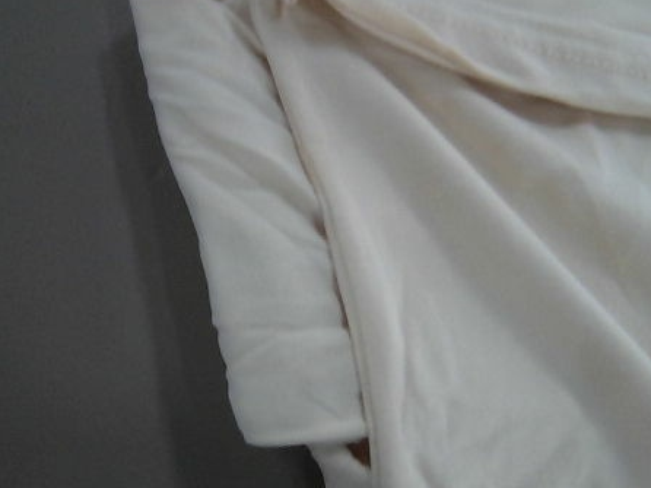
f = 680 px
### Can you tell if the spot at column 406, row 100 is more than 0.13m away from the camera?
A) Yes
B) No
A

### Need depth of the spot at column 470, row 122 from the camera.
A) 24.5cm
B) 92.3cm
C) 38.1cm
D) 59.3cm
A

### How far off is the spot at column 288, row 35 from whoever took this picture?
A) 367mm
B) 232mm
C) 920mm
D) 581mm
B

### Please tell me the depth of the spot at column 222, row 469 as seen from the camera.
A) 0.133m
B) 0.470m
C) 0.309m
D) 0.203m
D

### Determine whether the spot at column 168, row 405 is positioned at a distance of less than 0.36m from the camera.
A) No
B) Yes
B

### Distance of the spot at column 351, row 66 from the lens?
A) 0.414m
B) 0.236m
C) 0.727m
B

